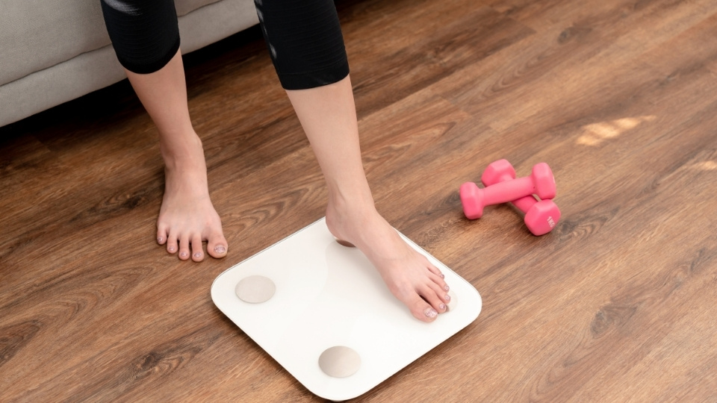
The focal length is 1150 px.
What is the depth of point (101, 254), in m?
1.87
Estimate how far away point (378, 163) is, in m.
2.04
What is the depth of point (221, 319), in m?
1.77
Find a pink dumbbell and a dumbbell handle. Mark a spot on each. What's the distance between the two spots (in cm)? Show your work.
Pink dumbbell: at (507, 191), depth ≈ 190.7 cm
Dumbbell handle: at (508, 190), depth ≈ 190.7 cm
Difference in the image plane ≈ 0.2 cm
Depth difference = 190.7 - 190.7 = 0.0 cm
Total distance = √(difference in the image plane² + depth difference²) = √(0.2² + 0.0²) = 0.2 cm
